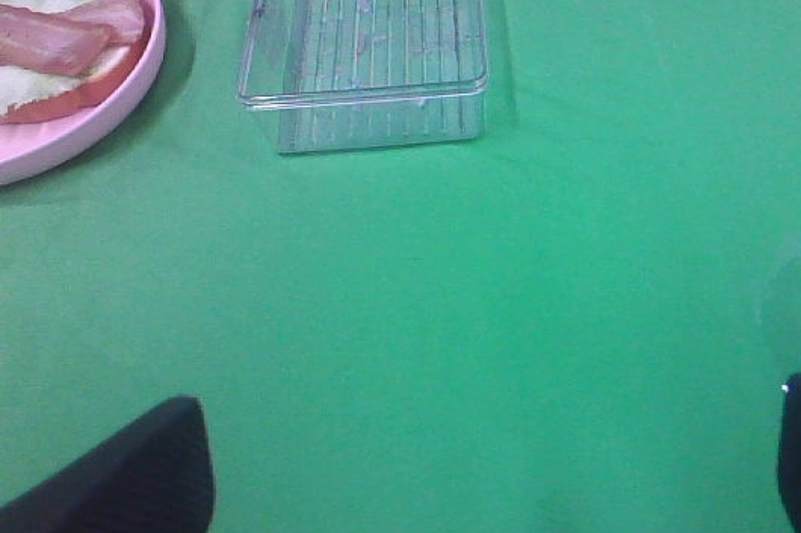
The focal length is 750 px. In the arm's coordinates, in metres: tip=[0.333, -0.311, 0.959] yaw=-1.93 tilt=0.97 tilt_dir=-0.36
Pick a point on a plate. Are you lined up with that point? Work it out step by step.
Plate: pixel (32, 147)
Going straight down, the gripper lands: below the picture
Gap right in the picture: about -0.233 m
Gap up in the picture: about 0.230 m
Picture right, in the arm's axes = (cos(yaw), sin(yaw)) = (cos(-1.93), sin(-1.93)) = (-0.352, -0.936)
Picture up, in the arm's axes = (-sin(yaw), cos(yaw)) = (0.936, -0.352)
Move = gap right * picture right + gap up * picture up = -0.233 * (-0.352, -0.936) + 0.230 * (0.936, -0.352) = (0.297, 0.137) m
Goal = tip + move = (0.333, -0.311) + (0.297, 0.137) = (0.630, -0.174) m
Length of the move = sqrt(0.297^2 + 0.137^2) = 0.327 m
Lined up (within 0.02 m)? 0.327 >= 0.02, so no
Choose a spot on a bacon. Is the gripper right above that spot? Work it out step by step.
Bacon: pixel (46, 43)
Going straight down, the gripper lands: below the picture
Gap right in the picture: about -0.252 m
Gap up in the picture: about 0.312 m
Picture right, in the arm's axes = (cos(yaw), sin(yaw)) = (cos(-1.93), sin(-1.93)) = (-0.352, -0.936)
Picture up, in the arm's axes = (-sin(yaw), cos(yaw)) = (0.936, -0.352)
Move = gap right * picture right + gap up * picture up = -0.252 * (-0.352, -0.936) + 0.312 * (0.936, -0.352) = (0.381, 0.126) m
Goal = tip + move = (0.333, -0.311) + (0.381, 0.126) = (0.714, -0.185) m
Length of the move = sqrt(0.381^2 + 0.126^2) = 0.401 m
Lined up (within 0.02 m)? 0.401 >= 0.02, so no
